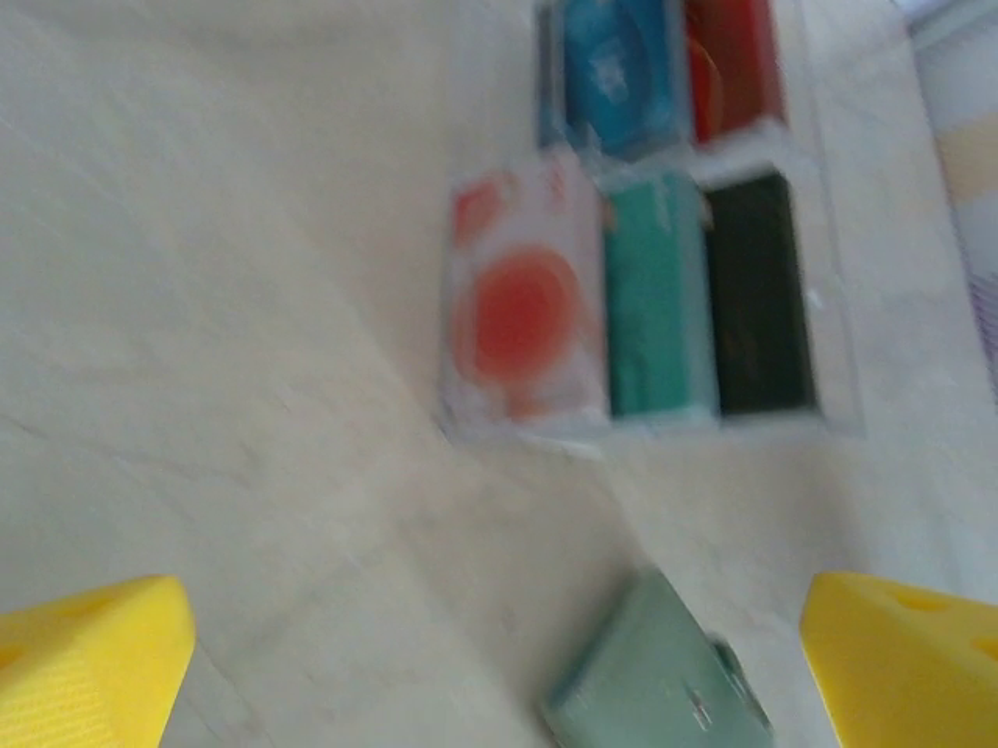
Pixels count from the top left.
Right or left: which direction should I push the dark card at <760, 296> to widen its gap from the photo's centre line?
[1] right
[2] left
=> [1] right
Sweeping the red card at <733, 63> away from the reddish-orange card at <523, 312> means moving it which way in the image, left or right?
[1] left
[2] right
=> [2] right
If you convert top-origin pixel y to y-up coordinates using y' = height - y, which has the smaller y', the red card at <733, 63> or the reddish-orange card at <523, 312>?
[1] the red card
[2] the reddish-orange card
=> [2] the reddish-orange card
If the photo is revealed on screen with a downward wipe, which of the blue card at <622, 70> or the reddish-orange card at <523, 312> shows up first?
[1] the reddish-orange card
[2] the blue card
=> [2] the blue card
If this photo were flipped left to right, which half would the dark card at <760, 296> appear in, right or left?
[1] right
[2] left
=> [2] left
